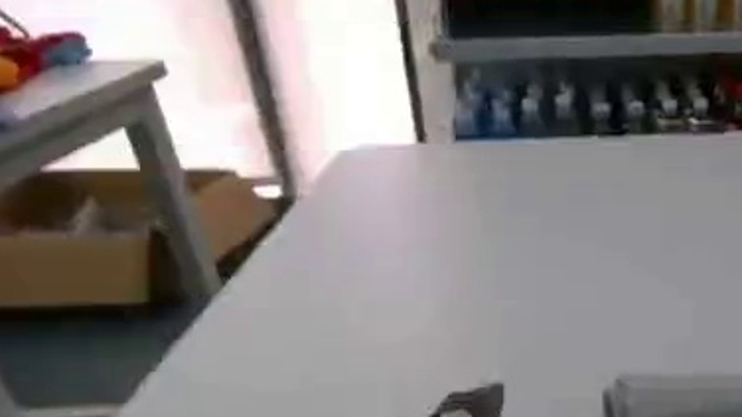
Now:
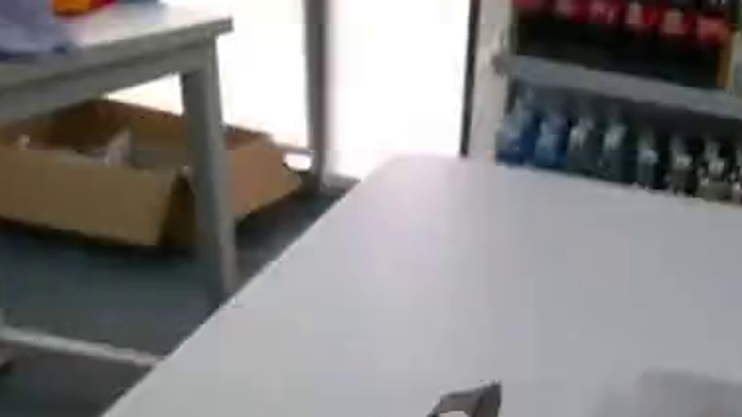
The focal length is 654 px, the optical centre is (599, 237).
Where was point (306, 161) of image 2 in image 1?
[276, 189]
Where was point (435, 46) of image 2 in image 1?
[374, 48]
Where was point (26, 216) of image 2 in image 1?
[13, 301]
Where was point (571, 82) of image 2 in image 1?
[511, 53]
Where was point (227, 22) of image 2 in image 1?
[160, 67]
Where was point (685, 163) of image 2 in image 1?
[639, 107]
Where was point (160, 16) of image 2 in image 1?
[91, 75]
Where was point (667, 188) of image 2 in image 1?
[625, 133]
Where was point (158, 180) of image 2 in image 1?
[134, 239]
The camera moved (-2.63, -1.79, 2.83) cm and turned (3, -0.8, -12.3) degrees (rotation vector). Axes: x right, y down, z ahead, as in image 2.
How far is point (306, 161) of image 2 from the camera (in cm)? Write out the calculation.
Match in image 1: (276, 189)
Lens distortion: small
Corrected for the turn = (276, 189) rotated by (-3, 0.8, 12.3) degrees = (303, 157)
Parallax in y = 157 - 161 = -4 px, too small to triangulate
Depth ≈ 211.1 cm
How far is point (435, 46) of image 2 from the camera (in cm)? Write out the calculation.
Match in image 1: (374, 48)
Lens distortion: small
Corrected for the turn = (374, 48) rotated by (-3, 0.8, 12.3) degrees = (428, 44)
Parallax in x = 428 - 435 = -7 px, too small to triangulate
Depth ≈ 193.0 cm
